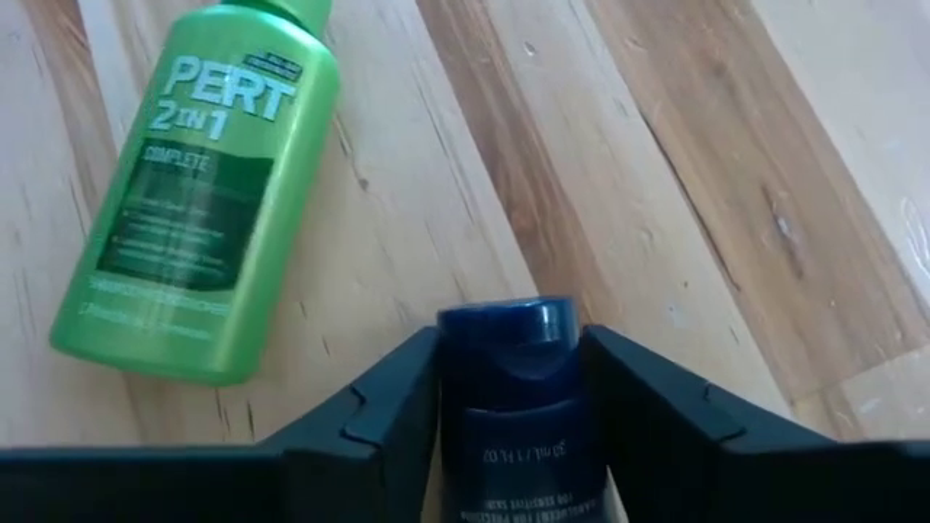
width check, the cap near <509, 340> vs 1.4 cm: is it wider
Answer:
yep
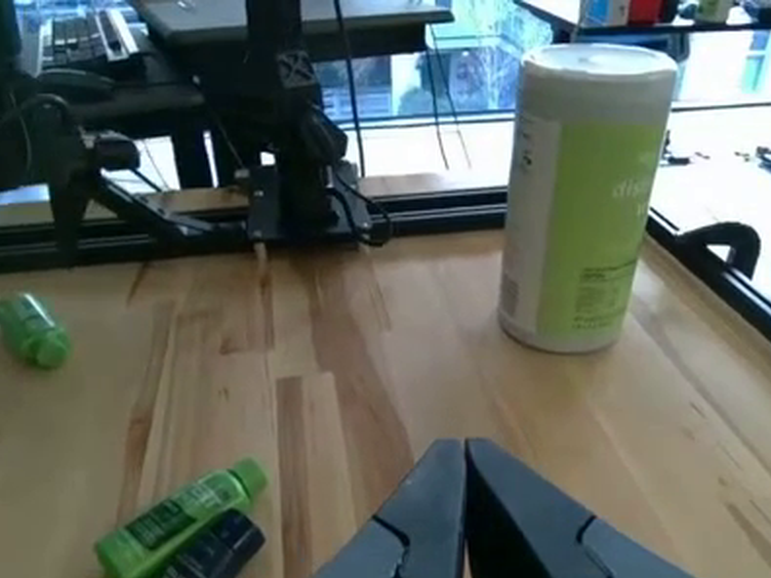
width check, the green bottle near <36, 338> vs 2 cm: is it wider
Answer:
yep
